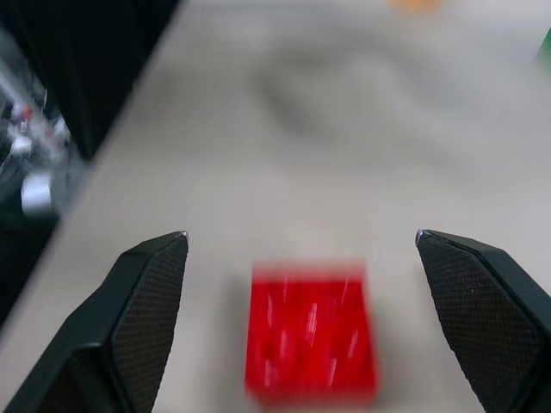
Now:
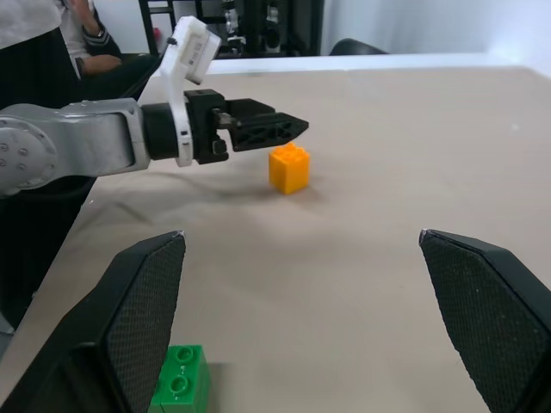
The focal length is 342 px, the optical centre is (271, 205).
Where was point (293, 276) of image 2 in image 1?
[441, 76]
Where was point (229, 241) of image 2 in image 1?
[354, 45]
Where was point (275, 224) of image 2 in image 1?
[410, 32]
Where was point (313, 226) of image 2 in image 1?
[461, 34]
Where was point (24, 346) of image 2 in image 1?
[136, 125]
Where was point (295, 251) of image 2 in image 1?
[440, 55]
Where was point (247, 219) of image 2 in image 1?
[373, 27]
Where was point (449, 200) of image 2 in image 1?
out of view
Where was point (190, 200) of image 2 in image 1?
[301, 12]
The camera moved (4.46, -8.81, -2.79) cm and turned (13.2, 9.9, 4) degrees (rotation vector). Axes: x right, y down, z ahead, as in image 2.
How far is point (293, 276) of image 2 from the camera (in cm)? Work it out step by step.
Match in image 1: (441, 76)
Lens distortion: small
Corrected for the turn = (441, 76) rotated by (-13.2, -9.9, -4) degrees = (360, 157)
Shift in y = 157 − 276 = -119 px
Pixels from centre = 157 − 205 = -48 px
Depth = (focal length × move down − pixels from centre × move ahead) ÷ shift = (342 × (-8.81) − (-48) × (-2.79)) ÷ (-119) = (-3013.02 − 133.92) ÷ (-119) = -3146.94 ÷ (-119) = 26.4 cm
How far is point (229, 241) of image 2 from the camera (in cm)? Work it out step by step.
Match in image 1: (354, 45)
Lens distortion: small
Corrected for the turn = (354, 45) rotated by (-13.2, -9.9, -4) degrees = (282, 133)
Shift in y = 133 − 241 = -108 px
Pixels from centre = 133 − 205 = -72 px
Depth = (focal length × move down − pixels from centre × move ahead) ÷ shift = (342 × (-8.81) − (-72) × (-2.79)) ÷ (-108) = (-3013.02 − 200.88) ÷ (-108) = -3213.9 ÷ (-108) = 29.8 cm
